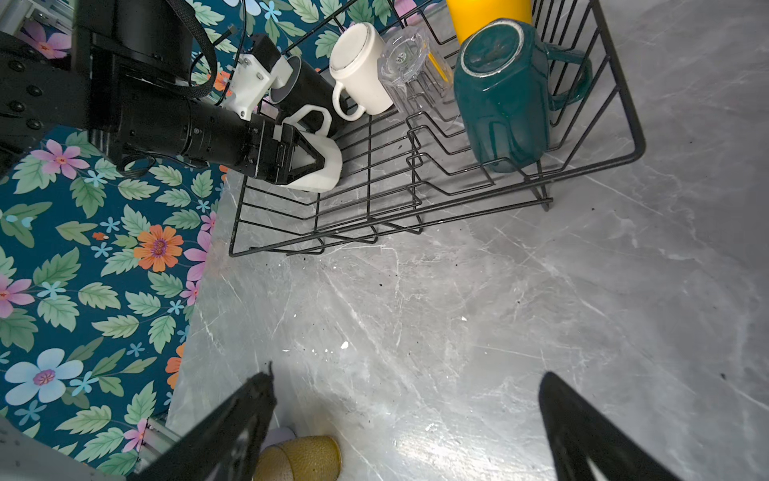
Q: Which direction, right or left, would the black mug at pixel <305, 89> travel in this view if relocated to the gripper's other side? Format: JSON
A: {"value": "right"}
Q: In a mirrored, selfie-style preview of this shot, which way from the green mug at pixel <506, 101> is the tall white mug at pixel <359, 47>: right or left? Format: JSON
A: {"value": "right"}
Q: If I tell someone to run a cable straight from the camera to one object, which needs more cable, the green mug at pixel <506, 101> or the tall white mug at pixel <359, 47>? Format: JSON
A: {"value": "the tall white mug"}
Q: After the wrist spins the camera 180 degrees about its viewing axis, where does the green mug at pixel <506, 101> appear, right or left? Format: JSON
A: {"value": "left"}
